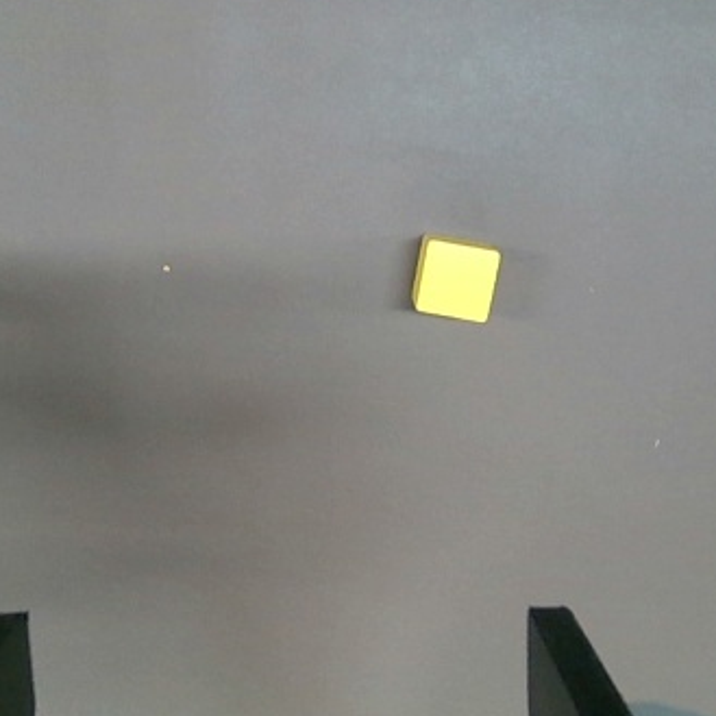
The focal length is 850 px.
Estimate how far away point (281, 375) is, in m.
0.637
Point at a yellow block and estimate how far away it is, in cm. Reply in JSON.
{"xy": [453, 284], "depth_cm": 57.2}
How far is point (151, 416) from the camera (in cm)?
64.8
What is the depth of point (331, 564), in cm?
66.5
